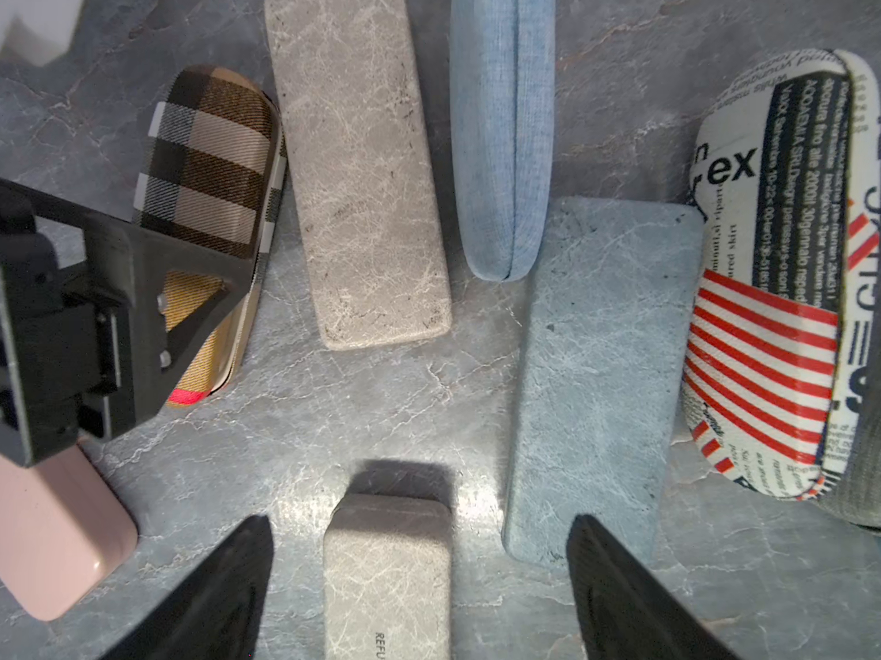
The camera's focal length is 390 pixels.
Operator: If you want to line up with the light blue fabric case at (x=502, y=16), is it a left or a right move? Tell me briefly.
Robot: Confirmed: right.
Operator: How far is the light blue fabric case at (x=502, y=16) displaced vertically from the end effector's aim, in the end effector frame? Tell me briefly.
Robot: The light blue fabric case at (x=502, y=16) is 11.7 cm up.
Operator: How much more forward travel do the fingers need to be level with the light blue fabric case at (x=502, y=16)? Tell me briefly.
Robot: 10.9 cm forward.
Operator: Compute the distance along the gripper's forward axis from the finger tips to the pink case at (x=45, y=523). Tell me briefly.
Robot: Approximately 8.9 cm.
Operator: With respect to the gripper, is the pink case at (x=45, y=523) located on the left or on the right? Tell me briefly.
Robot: Going by the photo, left.
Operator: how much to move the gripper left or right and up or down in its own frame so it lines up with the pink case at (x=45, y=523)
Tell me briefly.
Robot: Shift 21.8 cm left and 11.3 cm down.
